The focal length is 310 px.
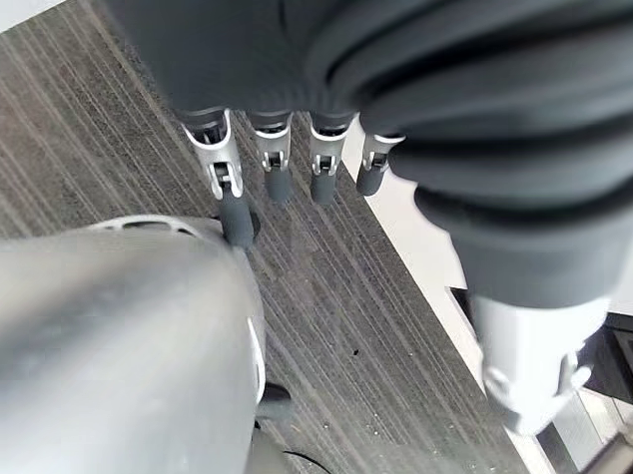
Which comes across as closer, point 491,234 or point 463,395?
point 491,234

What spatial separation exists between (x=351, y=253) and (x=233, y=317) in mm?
575

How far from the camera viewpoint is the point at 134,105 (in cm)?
57.8

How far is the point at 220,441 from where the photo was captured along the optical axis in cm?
6.5

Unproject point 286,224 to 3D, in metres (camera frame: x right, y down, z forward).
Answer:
(-0.062, -0.026, 0.638)

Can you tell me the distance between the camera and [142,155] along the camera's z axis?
1.917 ft

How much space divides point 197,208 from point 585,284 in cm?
60.9

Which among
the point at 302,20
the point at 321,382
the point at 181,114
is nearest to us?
the point at 302,20

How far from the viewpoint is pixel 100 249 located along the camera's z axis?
0.078 m

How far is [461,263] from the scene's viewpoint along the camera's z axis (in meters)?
0.093

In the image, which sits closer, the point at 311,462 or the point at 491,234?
the point at 491,234

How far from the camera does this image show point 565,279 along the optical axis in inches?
3.09

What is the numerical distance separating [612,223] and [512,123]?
0.031 m

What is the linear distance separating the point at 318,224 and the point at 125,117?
1.305 ft

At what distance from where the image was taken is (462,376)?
73.4 centimetres

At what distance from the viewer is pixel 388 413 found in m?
0.697

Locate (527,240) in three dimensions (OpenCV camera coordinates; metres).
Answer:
(0.050, 0.001, 0.074)

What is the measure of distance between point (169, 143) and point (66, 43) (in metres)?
0.223

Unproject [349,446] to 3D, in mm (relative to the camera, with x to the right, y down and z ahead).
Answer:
(76, 475, 680)

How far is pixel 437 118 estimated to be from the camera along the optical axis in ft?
0.211

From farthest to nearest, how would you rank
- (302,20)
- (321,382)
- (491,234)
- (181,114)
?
(321,382) > (181,114) > (491,234) > (302,20)

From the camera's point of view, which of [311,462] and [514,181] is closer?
[514,181]

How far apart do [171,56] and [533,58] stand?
0.220 feet
